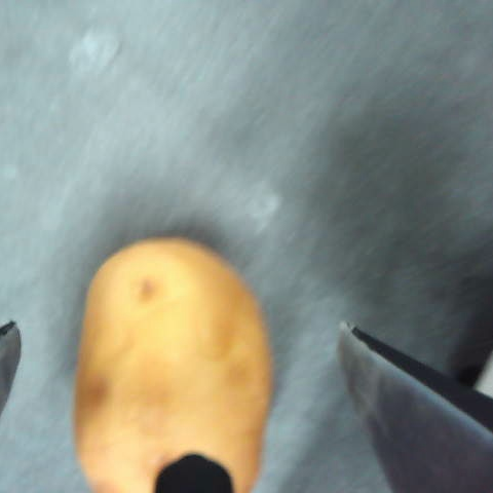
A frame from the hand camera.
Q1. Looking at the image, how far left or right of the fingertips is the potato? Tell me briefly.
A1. 5 millimetres to the left, approximately.

